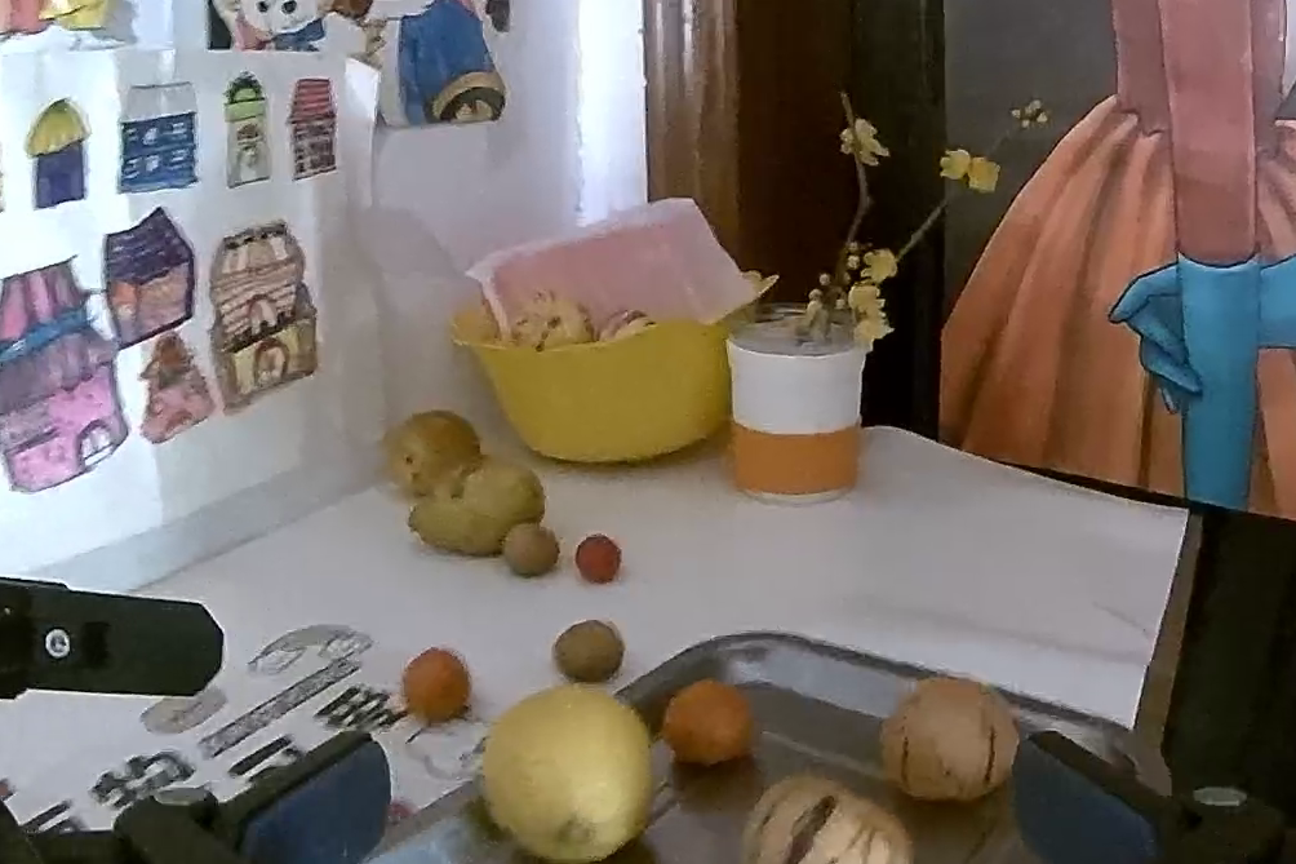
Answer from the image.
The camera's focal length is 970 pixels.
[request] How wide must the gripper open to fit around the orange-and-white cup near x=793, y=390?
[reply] 7.5 cm
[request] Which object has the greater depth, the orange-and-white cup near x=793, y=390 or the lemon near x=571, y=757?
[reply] The orange-and-white cup
